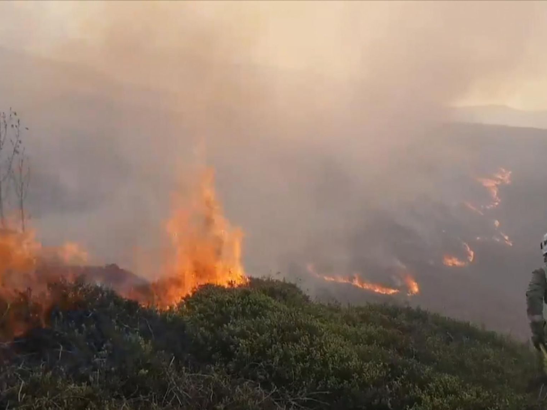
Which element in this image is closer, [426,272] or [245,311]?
[245,311]

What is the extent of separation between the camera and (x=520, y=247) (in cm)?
3092

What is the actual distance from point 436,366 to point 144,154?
116ft

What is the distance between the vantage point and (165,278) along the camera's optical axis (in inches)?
541

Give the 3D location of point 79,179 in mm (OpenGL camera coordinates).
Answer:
(-13877, 1847, -36362)

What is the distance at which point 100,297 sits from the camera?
744 centimetres

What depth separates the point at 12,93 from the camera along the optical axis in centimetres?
4564

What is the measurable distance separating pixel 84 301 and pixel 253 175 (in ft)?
111

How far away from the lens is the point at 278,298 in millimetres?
10811

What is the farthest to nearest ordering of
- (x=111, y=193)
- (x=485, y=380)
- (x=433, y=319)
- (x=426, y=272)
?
1. (x=111, y=193)
2. (x=426, y=272)
3. (x=433, y=319)
4. (x=485, y=380)

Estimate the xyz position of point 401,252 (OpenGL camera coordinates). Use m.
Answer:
(7.41, -2.73, -29.96)

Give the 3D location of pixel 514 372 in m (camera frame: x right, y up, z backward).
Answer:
(3.83, -2.67, -8.28)

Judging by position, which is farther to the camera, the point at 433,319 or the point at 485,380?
the point at 433,319

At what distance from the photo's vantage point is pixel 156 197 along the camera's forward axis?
3158 cm

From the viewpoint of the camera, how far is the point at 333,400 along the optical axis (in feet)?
21.1

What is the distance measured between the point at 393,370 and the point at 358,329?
1919 mm

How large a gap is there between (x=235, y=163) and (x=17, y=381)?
3717cm

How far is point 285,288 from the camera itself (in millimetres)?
11855

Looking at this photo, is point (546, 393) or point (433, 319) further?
point (433, 319)

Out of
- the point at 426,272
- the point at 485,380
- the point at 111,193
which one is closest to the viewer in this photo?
the point at 485,380

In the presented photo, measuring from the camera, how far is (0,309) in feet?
20.2

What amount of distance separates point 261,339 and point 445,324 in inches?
231

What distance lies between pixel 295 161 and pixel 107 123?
17464 mm
